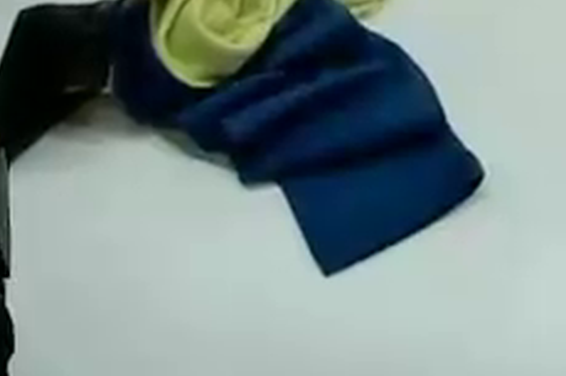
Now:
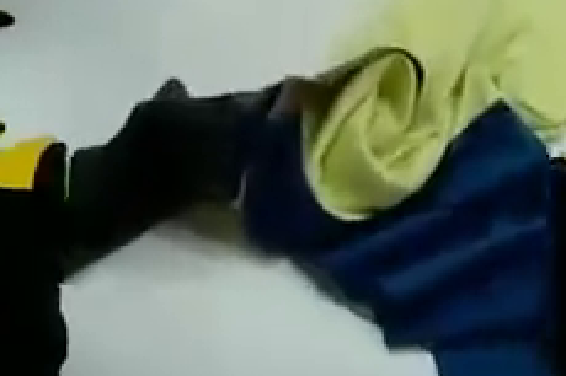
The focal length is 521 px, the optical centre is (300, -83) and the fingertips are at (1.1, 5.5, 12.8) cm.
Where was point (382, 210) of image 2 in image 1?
[225, 76]
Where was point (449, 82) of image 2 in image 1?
out of view
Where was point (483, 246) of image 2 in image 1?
[309, 93]
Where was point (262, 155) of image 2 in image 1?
[123, 47]
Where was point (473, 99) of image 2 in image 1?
out of view
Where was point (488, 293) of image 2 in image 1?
[317, 129]
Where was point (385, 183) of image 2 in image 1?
[223, 51]
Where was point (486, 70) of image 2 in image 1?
out of view
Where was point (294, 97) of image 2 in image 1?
out of view
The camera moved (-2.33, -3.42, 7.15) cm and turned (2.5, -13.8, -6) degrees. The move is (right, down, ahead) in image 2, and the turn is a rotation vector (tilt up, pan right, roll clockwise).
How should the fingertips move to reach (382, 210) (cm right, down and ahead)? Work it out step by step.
Match in image 1: (225, 76)
Lens distortion: too large to triangulate
Depth ≈ 21.5 cm
Right of the camera ≈ 3.8 cm
Down from the camera ≈ 13.8 cm
From the fingertips = (right, down, depth) - fingertips = (3.8, 13.8, 21.5) - (1.1, 5.5, 12.8) = (2.7, 8.3, 8.7) cm
Would closing now pinch that exact spot? no
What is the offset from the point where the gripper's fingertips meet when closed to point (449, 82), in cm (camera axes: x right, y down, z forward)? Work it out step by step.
Match in image 1: out of view, so can't triangulate
Depth ≈ 27.0 cm
Right of the camera ≈ 8.2 cm
Down from the camera ≈ 9.1 cm
From the fingertips = (right, down, depth) - fingertips = (8.2, 9.1, 27.0) - (1.1, 5.5, 12.8) = (7.1, 3.6, 14.2) cm
Would closing now pinch that exact spot? no
